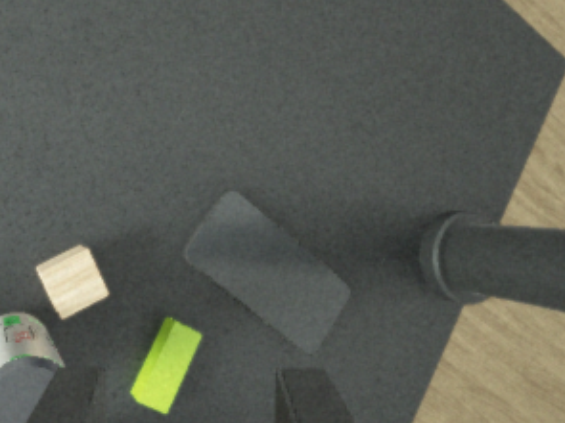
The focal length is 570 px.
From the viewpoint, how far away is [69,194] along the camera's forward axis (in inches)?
16.45

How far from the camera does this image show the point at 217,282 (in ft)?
1.551

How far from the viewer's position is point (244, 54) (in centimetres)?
49.1

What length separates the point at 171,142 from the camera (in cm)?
45.9

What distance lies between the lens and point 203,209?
0.475 m
